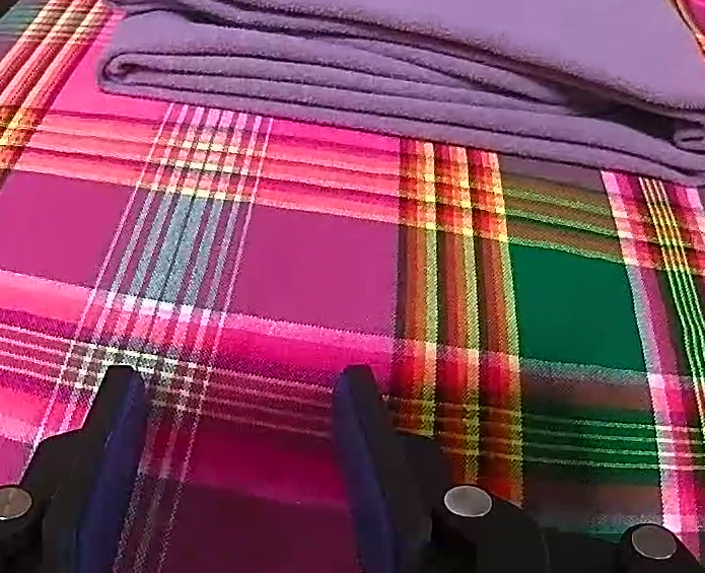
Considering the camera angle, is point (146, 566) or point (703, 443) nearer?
point (146, 566)

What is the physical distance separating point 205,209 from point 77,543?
0.345ft

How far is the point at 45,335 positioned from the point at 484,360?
0.102 meters

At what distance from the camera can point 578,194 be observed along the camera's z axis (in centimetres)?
18.5

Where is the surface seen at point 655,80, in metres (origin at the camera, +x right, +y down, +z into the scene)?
(0.097, -0.060, 0.172)

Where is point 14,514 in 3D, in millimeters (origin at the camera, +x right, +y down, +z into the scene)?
(-43, 32, 70)

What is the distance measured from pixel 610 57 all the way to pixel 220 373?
0.147 metres

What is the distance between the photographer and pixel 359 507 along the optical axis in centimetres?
9.4

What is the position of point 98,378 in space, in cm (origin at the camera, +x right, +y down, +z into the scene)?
(-5.4, 2.1, 12.7)

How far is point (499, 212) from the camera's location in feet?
0.573

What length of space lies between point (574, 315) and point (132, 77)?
14.8 centimetres

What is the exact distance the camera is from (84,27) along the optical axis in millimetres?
205

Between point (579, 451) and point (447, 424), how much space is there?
0.033 m

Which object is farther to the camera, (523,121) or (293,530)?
(523,121)

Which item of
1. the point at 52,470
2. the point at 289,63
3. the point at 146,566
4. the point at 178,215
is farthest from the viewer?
the point at 289,63

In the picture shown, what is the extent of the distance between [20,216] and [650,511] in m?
0.174

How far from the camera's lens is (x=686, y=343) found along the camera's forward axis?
0.513 feet

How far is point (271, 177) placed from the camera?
0.557 ft

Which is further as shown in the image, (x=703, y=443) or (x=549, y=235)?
(x=549, y=235)

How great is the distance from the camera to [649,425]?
0.140m

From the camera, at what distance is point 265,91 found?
0.593 ft

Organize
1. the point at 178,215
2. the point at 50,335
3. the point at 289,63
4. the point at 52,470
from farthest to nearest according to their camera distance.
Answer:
the point at 289,63
the point at 178,215
the point at 50,335
the point at 52,470

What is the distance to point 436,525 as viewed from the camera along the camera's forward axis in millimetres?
79
